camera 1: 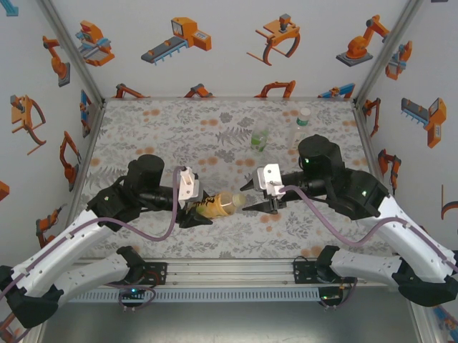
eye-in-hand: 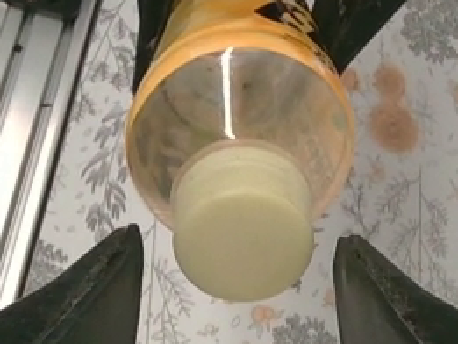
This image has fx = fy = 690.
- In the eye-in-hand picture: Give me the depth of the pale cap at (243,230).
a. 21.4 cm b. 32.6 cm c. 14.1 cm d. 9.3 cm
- c. 14.1 cm
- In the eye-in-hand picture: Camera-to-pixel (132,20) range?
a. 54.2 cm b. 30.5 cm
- a. 54.2 cm
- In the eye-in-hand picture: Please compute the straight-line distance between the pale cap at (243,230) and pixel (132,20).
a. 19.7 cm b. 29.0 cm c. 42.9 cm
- c. 42.9 cm
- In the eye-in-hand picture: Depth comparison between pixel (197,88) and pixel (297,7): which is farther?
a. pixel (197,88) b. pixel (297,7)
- b. pixel (297,7)
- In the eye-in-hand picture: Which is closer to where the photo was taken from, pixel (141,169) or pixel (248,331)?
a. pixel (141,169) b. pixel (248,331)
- a. pixel (141,169)
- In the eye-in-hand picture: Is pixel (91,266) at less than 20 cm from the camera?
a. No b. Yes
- b. Yes
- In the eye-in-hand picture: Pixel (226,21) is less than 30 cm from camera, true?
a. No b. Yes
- b. Yes
